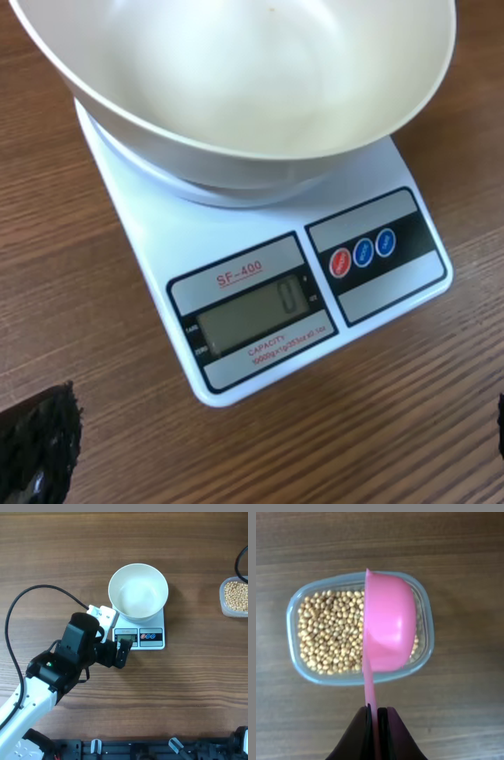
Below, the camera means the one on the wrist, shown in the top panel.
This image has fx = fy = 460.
Input: Along the direction of approach, how far does the scale near (270, 315) lie ahead of the tips?
Output: Still 110 mm.
Input: Is the scale near (270, 315) sitting left or right of the fingertips?
Output: I'd say left.
